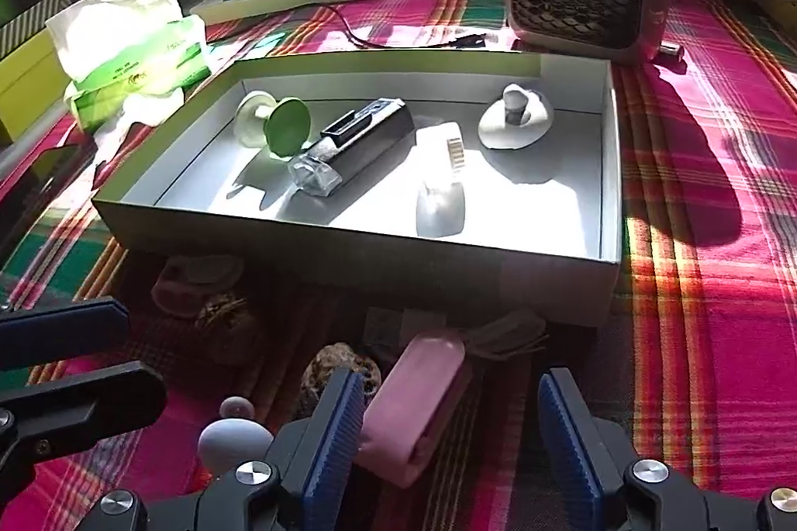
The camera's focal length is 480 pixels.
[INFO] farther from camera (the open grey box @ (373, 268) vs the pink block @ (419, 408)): open grey box
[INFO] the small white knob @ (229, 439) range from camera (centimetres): 12.4
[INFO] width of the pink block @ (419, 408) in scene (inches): 0.9
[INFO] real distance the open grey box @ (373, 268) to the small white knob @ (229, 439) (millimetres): 76
